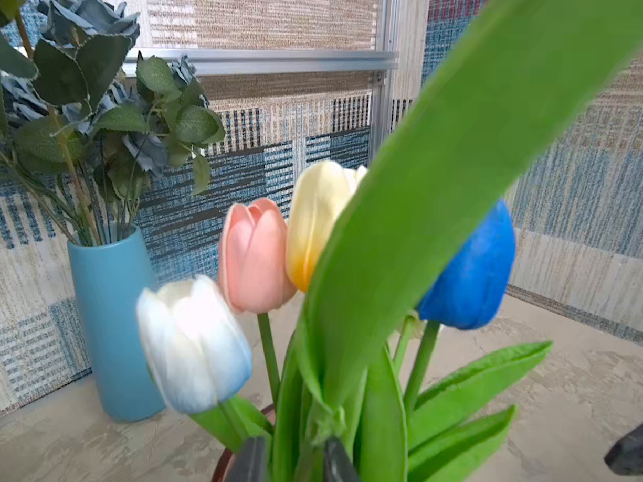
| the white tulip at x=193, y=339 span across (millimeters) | 31 |
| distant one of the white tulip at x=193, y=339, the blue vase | blue vase |
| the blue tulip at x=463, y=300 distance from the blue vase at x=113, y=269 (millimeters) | 344 |
